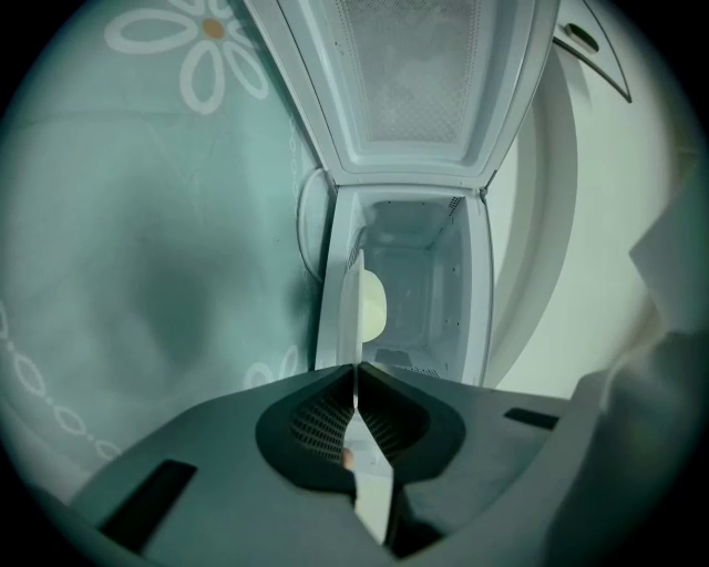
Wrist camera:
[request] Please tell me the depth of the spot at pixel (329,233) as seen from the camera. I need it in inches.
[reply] Looks like 11.2 in.
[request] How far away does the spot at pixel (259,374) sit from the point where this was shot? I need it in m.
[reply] Close to 0.144 m.
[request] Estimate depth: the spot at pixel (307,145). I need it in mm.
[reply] Approximately 182 mm.
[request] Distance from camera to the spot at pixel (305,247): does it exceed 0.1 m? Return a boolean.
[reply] True
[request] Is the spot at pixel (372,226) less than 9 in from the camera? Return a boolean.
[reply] False
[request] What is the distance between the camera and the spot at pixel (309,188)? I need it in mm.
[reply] 204 mm, roughly.
